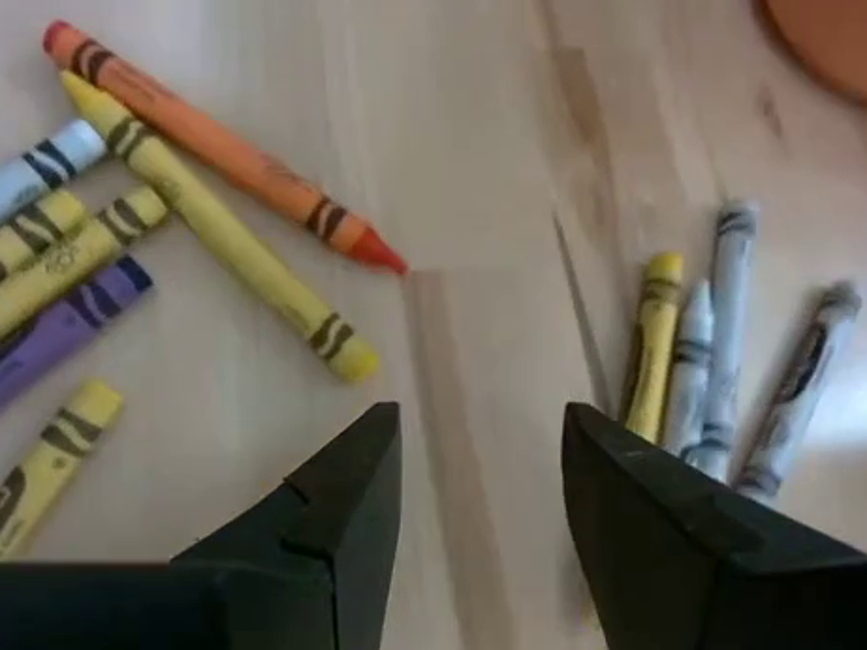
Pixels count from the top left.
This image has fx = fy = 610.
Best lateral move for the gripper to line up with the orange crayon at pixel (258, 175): left.
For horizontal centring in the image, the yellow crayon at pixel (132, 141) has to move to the right.
